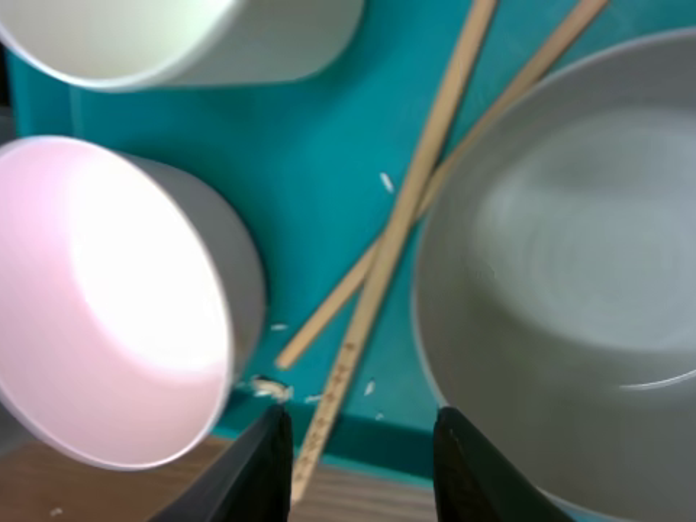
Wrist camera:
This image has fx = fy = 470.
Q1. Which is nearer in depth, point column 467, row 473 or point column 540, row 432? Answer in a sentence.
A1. Of point column 467, row 473 and point column 540, row 432, the camera is closer to point column 467, row 473.

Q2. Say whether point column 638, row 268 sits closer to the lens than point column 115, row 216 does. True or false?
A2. True

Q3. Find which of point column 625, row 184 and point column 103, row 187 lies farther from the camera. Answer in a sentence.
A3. Between point column 625, row 184 and point column 103, row 187, the greater distance from the camera belongs to point column 103, row 187.

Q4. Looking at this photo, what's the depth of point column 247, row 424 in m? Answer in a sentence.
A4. The depth of point column 247, row 424 is 0.197 metres.

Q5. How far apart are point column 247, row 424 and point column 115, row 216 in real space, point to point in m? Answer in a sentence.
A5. The straight-line distance between point column 247, row 424 and point column 115, row 216 is 0.102 metres.

